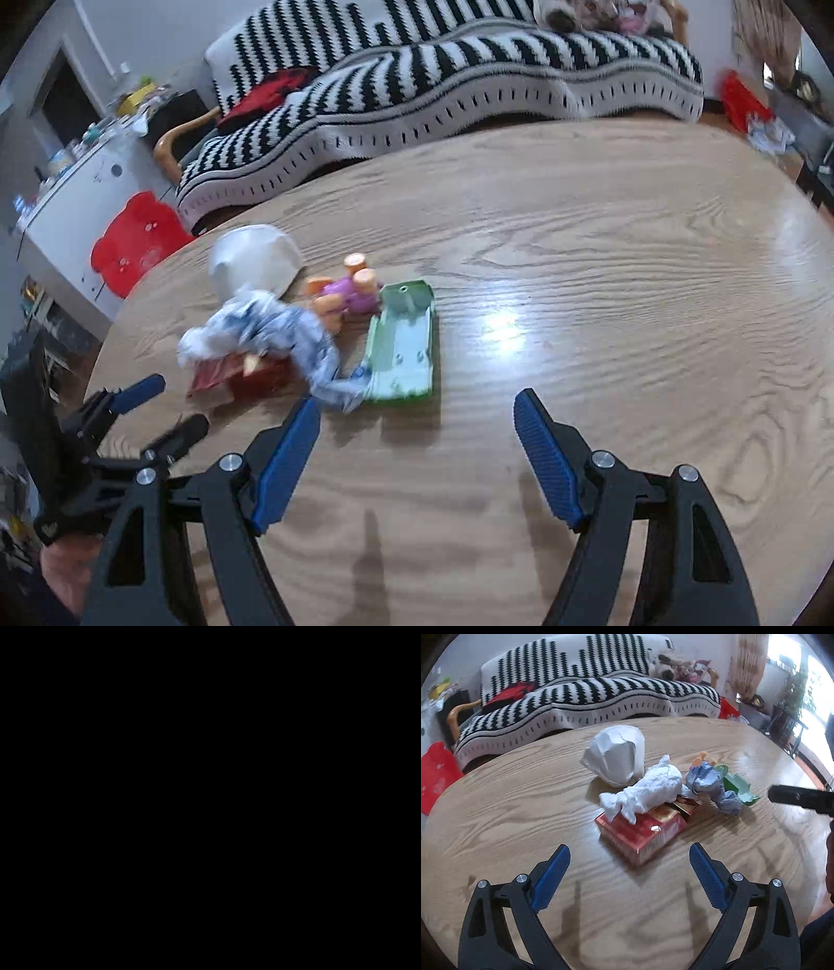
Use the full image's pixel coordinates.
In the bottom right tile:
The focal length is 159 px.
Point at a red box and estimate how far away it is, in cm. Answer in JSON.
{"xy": [641, 833], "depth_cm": 12.8}
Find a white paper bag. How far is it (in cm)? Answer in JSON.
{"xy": [617, 755], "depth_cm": 16.0}
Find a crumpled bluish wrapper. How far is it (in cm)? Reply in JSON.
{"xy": [710, 786], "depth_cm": 13.3}
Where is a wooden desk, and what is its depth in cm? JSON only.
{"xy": [510, 801], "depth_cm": 18.3}
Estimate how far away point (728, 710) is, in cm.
154.6
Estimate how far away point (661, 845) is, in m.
0.142
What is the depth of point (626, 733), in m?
0.166
